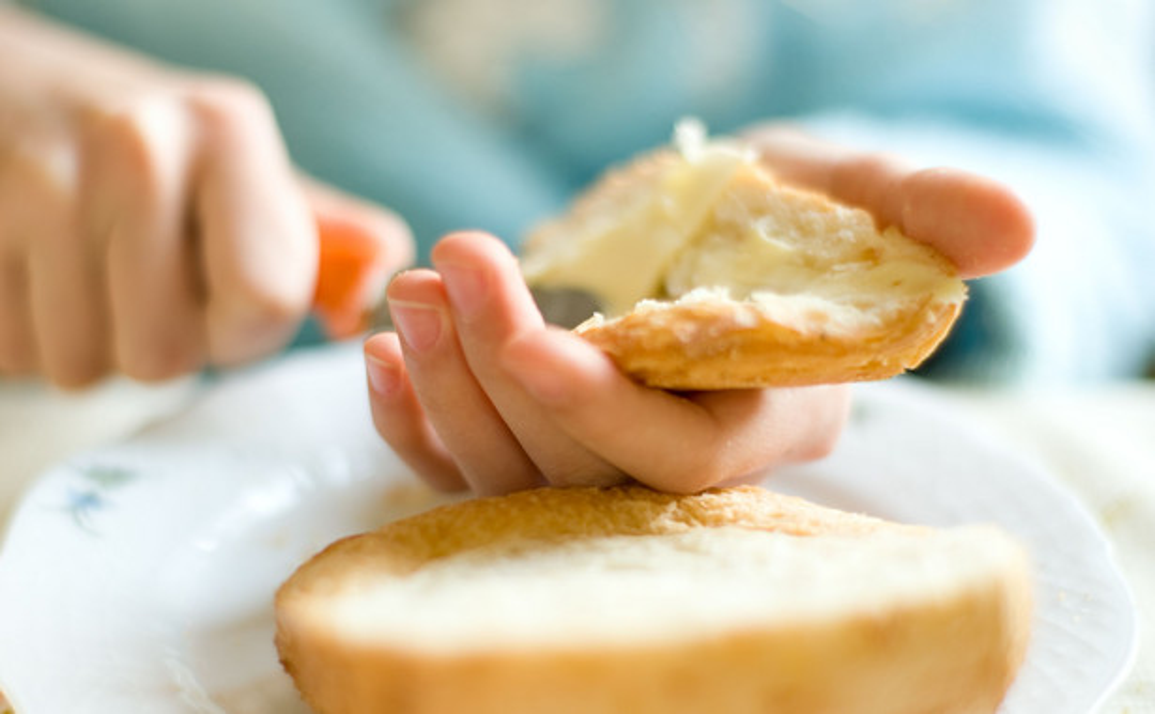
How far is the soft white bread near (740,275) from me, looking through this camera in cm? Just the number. 26.9
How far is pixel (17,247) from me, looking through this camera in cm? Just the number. 35.2
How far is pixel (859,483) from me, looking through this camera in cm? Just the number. 31.5
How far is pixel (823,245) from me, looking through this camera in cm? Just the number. 26.4
